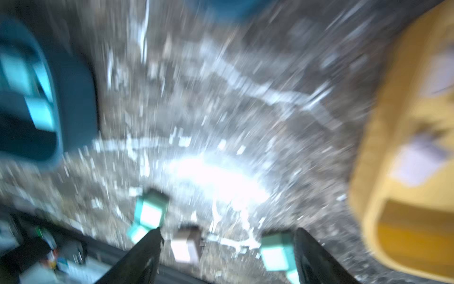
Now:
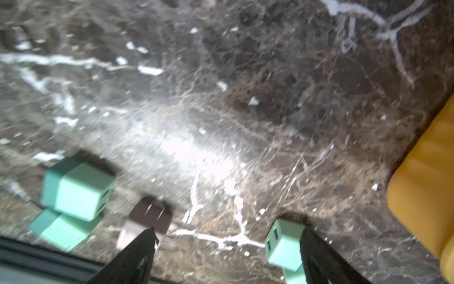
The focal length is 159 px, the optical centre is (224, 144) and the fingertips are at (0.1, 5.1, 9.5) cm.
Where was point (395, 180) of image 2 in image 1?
[349, 192]
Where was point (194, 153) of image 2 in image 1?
[211, 184]
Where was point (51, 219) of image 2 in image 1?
[137, 228]
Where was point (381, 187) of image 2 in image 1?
[346, 198]
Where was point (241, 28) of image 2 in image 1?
[226, 117]
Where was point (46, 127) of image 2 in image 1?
[136, 177]
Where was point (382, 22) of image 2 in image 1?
[301, 102]
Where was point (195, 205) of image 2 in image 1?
[215, 219]
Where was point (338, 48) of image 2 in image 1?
[279, 119]
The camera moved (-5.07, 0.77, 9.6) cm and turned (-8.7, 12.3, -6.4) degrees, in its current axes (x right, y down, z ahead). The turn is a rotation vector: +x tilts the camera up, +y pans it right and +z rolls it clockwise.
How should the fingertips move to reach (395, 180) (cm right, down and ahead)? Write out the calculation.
In image 1: (349, 192)
Lens distortion: small
Without the rotation = (349, 192) rotated by (8.7, -12.3, 6.4) degrees = (294, 172)
Parallax in x = 294 - 395 = -101 px
Pixels from centre = 294 - 224 = 70 px
Depth = (focal length · move right - pixels from centre · move ahead) / parallax = (159 · (-5.07) - 70 · 9.6) / (-101) = (-806.13 - 672) / (-101) = -1478.13 / (-101) = 14.6 cm
Right of the camera = (x - centre x) · depth / focal length = (395 - 224) · 14.6 / 159 = 15.7 cm
Down from the camera = (y - centre y) · depth / focal length = (180 - 144) · 14.6 / 159 = 3.3 cm
Offset = (right, down, depth) - fingertips = (15.7, 3.3, 14.6) - (0.1, 5.1, 9.5) = (15.6, -1.8, 5.1) cm
Between the fingers? no
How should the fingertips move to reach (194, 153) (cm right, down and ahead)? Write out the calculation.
In image 1: (211, 184)
Lens distortion: small
Without the rotation = (211, 184) rotated by (8.7, -12.3, 6.4) degrees = (173, 157)
Parallax in x = 173 - 194 = -21 px
Pixels from centre = 173 - 224 = -51 px
Depth = (focal length · move right - pixels from centre · move ahead) / parallax = (159 · (-5.07) - (-51) · 9.6) / (-21) = (-806.13 - (-489.6)) / (-21) = -316.53 / (-21) = 15.1 cm
Right of the camera = (x - centre x) · depth / focal length = (194 - 224) · 15.1 / 159 = -2.8 cm
Down from the camera = (y - centre y) · depth / focal length = (153 - 144) · 15.1 / 159 = 0.9 cm
Offset = (right, down, depth) - fingertips = (-2.8, 0.9, 15.1) - (0.1, 5.1, 9.5) = (-2.9, -4.2, 5.6) cm
Between the fingers? no
